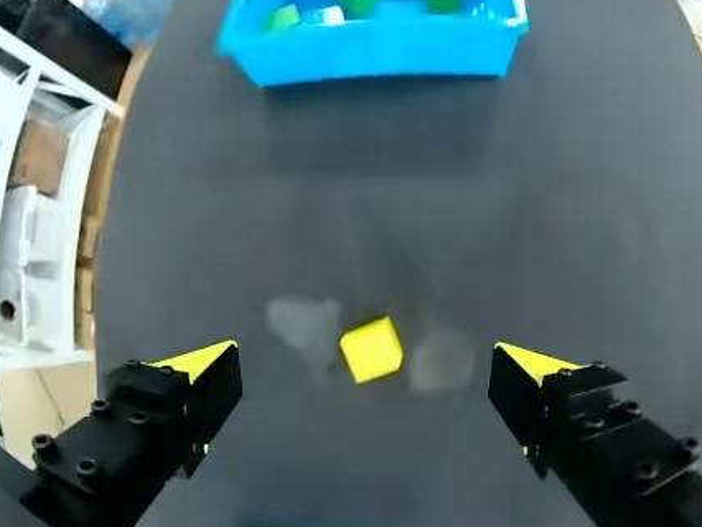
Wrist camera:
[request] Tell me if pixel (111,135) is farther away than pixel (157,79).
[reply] yes
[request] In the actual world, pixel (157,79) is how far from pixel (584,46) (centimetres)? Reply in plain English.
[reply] I get 46.2 centimeters.
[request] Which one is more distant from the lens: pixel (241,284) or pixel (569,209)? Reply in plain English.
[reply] Pixel (241,284) sits farther back.
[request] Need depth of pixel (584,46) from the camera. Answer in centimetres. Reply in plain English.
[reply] It's 22.4 centimeters away.
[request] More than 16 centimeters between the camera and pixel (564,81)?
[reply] yes
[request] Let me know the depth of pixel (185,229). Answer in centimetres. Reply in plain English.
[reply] It's roughly 28.8 centimeters from the lens.
